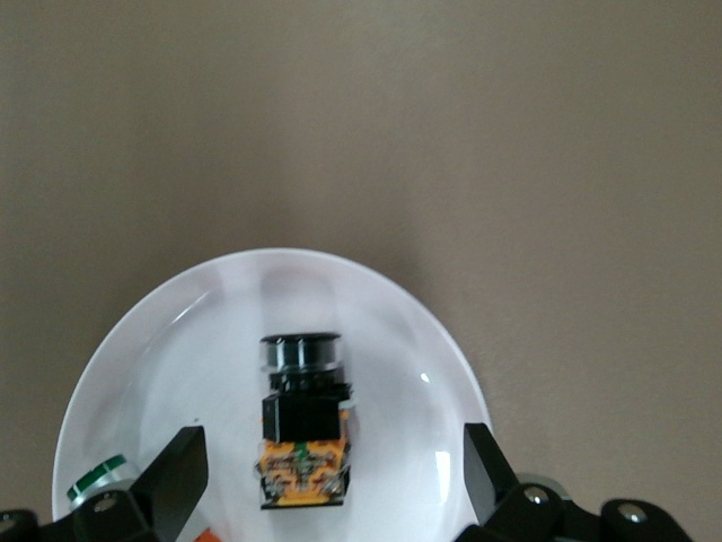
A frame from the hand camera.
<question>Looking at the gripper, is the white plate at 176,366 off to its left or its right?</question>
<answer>Left</answer>
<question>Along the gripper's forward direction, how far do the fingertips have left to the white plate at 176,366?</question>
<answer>4.1 cm</answer>
